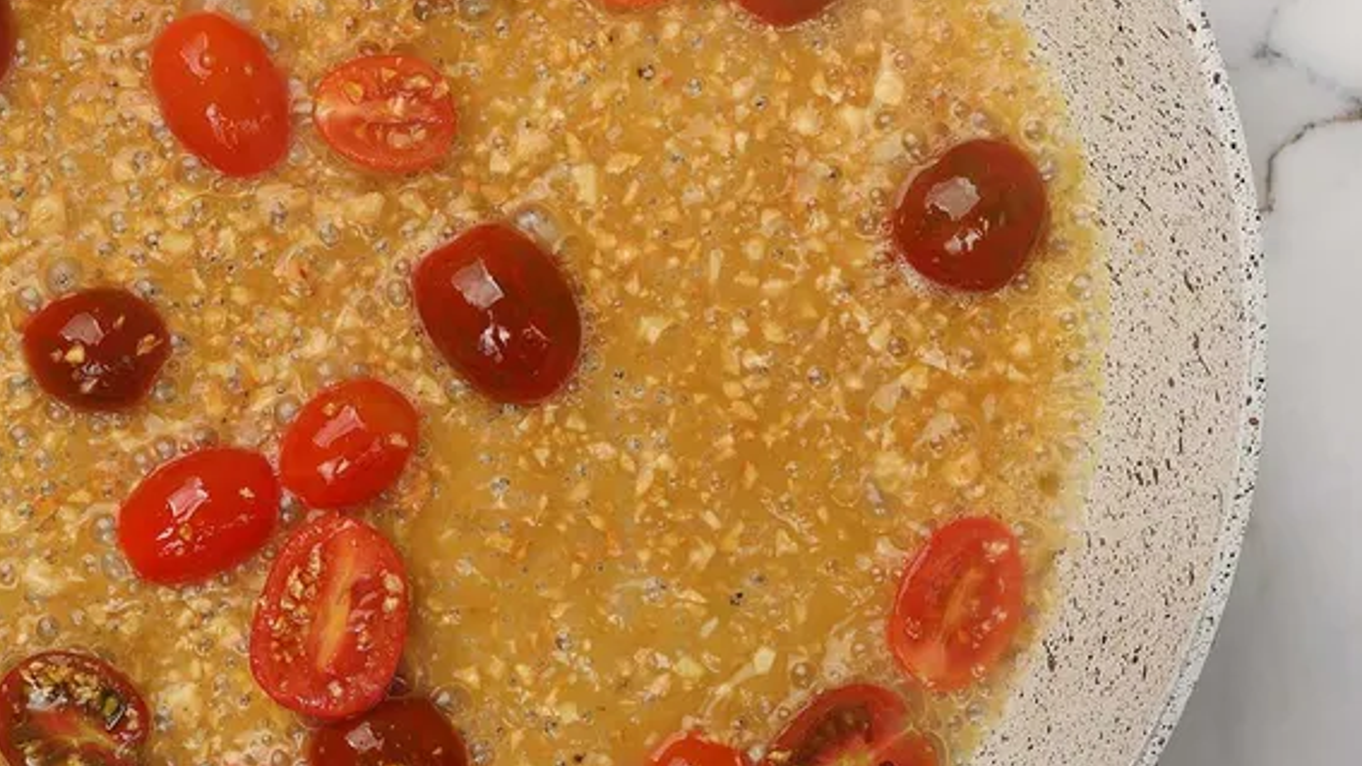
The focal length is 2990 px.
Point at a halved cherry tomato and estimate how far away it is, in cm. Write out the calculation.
Pixel: (330, 618)
Edge pixels: (313, 716), (349, 517)
Span in the image = sqrt((349 - 313)**2 + (716 - 517)**2) = 202 px
Actual span ~ 3.3 cm
Depth = focal length * actual span / span in the image = 2990 * 3.3 / 202 = 48.8 cm
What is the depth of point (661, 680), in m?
0.490
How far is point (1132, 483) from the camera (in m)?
0.488
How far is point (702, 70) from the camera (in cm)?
49.3
